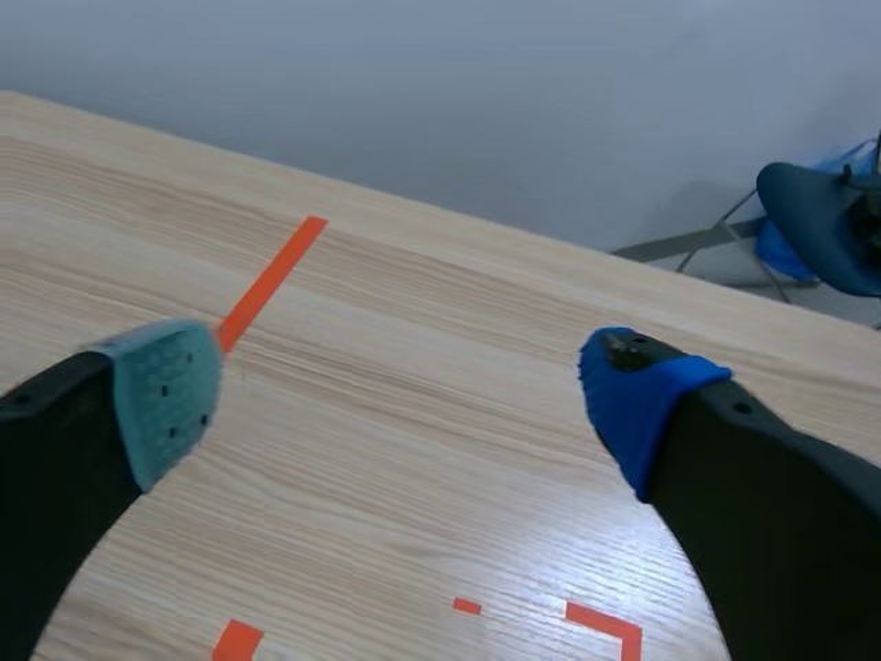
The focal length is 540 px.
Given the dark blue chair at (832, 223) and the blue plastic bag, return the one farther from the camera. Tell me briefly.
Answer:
The blue plastic bag is farther.
